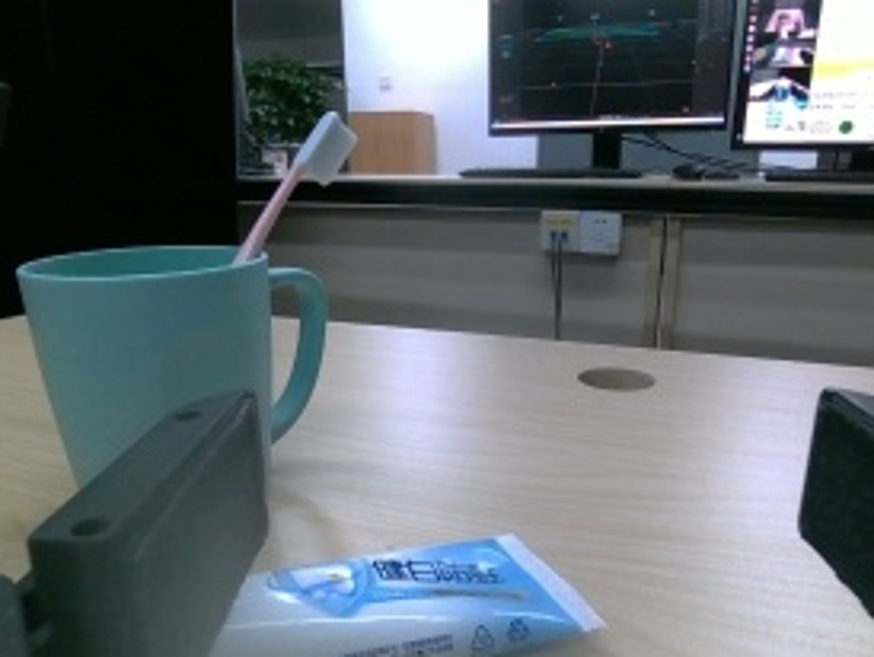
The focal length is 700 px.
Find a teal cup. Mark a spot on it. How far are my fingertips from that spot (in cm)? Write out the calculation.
Where the fingertips would meet: at (528, 422), depth ≈ 11.2 cm
Teal cup: at (148, 317), depth ≈ 22.8 cm
Forward = object depth - fingertip depth = 22.8 - 11.2 = 11.6 cm
Right of the fingertips ≈ -11.6 cm
Down from the fingertips ≈ -2.8 cm
Straight-line distance = √(forward² + right² + down²) = √(11.6² + (-11.6)² + (-2.8)²) = 16.6 cm
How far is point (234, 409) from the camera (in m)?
0.092
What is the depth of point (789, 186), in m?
1.089
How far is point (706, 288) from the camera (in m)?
1.449
